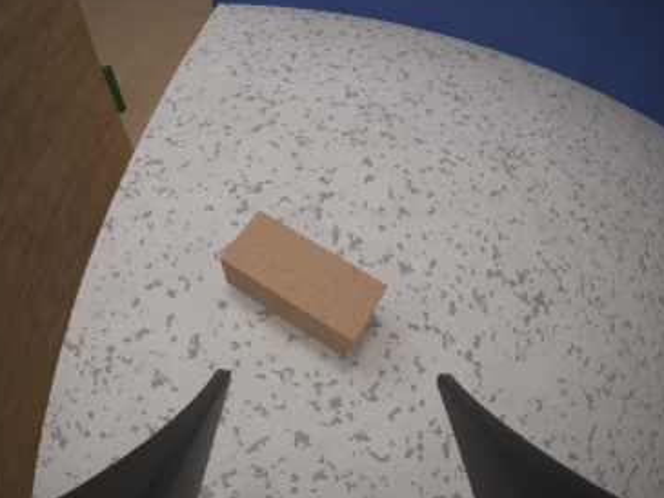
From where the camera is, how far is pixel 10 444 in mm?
473

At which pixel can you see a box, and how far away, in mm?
[301,282], 284 mm

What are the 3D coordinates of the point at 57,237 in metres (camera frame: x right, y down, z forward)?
(-0.559, -0.031, 0.643)

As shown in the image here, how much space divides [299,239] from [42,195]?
1.947 ft

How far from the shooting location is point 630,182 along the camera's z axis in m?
0.497

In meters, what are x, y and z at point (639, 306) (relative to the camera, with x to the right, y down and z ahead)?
(0.405, 0.067, 0.388)

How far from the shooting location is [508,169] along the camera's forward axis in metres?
0.449

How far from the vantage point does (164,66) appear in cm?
179.8

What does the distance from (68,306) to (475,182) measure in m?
0.831

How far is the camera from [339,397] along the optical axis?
0.298 metres

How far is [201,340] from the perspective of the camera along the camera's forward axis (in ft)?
0.993

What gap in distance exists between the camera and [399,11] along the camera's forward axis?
56.2cm

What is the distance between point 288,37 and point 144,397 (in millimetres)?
518

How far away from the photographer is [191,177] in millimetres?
378
